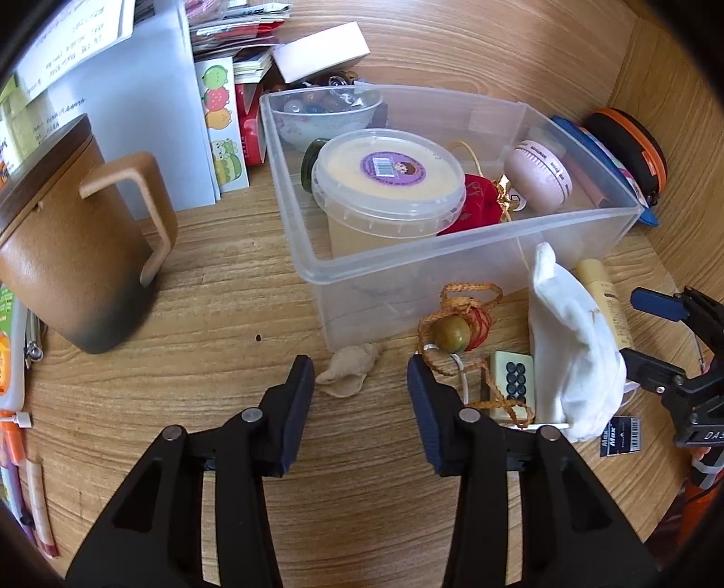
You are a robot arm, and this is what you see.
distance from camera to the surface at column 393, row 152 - 11.9 cm
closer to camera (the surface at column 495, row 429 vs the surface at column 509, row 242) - the surface at column 495, row 429
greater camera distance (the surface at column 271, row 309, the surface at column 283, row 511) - the surface at column 271, row 309
